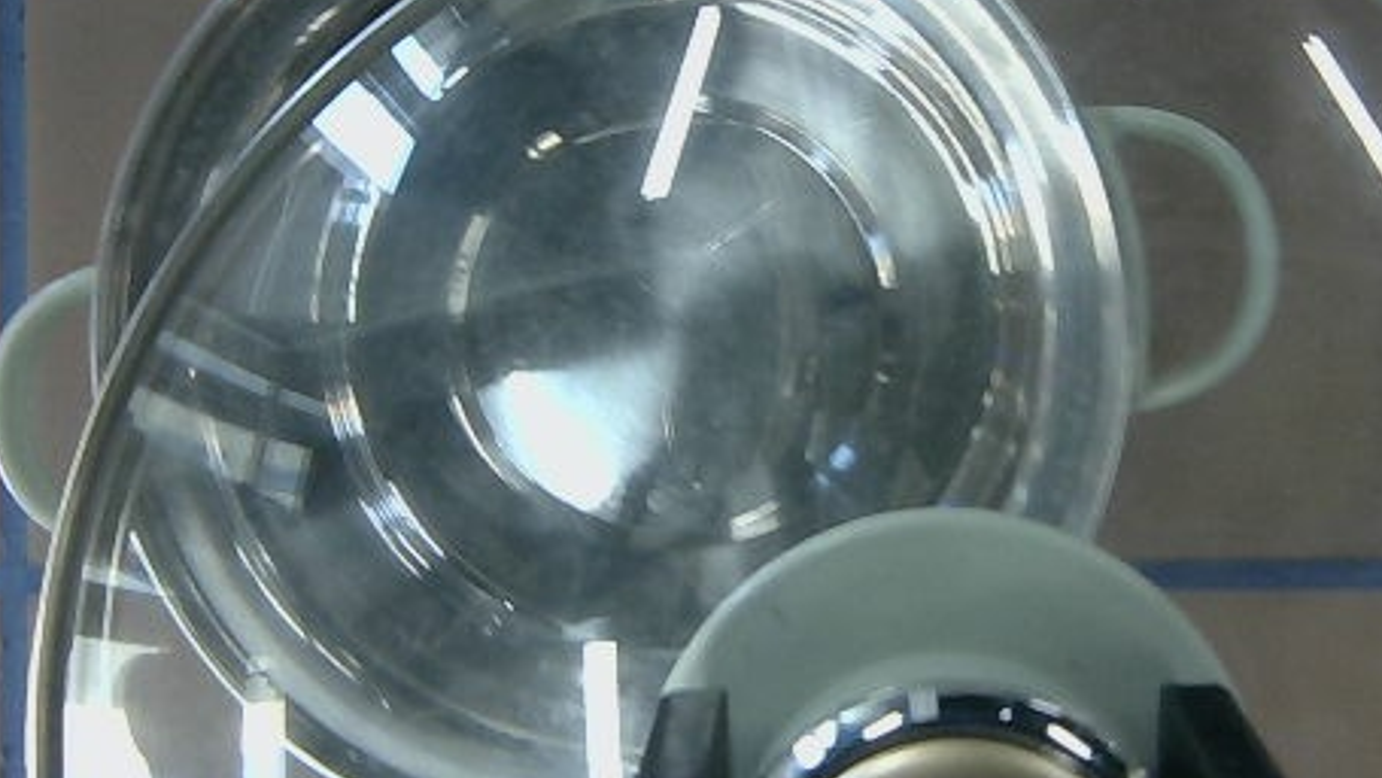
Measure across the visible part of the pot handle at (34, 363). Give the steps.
Real size ≈ 5.3 cm
Opposite edges: (14, 497), (47, 283)
Size in pixels = √((47 − 14)² + (497 − 283)²) = 217 px
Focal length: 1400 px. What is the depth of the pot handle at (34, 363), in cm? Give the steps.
Depth = focal length × real size ÷ size in pixels = 1400 × 5.3 ÷ 217 = 34.2 cm
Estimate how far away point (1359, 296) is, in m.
0.435
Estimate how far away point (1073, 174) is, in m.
0.272
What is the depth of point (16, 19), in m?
0.468
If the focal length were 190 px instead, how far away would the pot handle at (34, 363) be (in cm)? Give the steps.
Depth = focal length × real size ÷ size in pixels = 190 × 5.3 ÷ 217 = 4.6 cm
